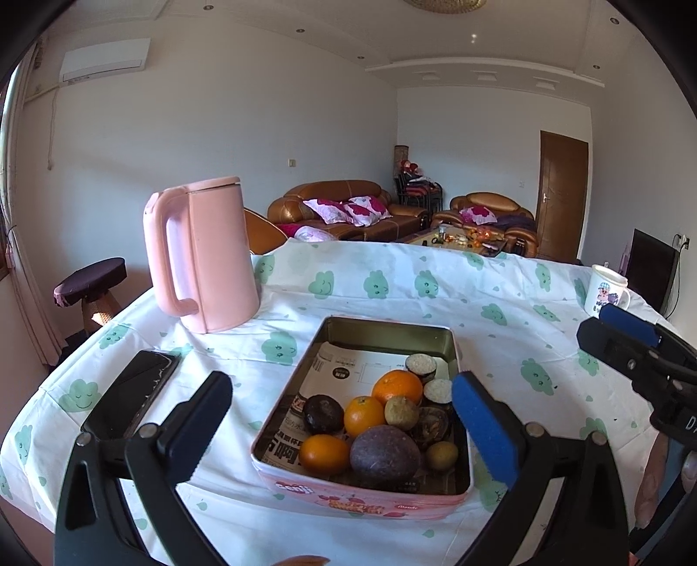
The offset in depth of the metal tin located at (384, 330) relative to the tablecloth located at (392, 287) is -0.16 m.
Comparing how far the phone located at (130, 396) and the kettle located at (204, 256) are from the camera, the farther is the kettle.
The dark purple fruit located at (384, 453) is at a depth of 0.15 m.
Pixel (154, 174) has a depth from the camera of 1.64 m.
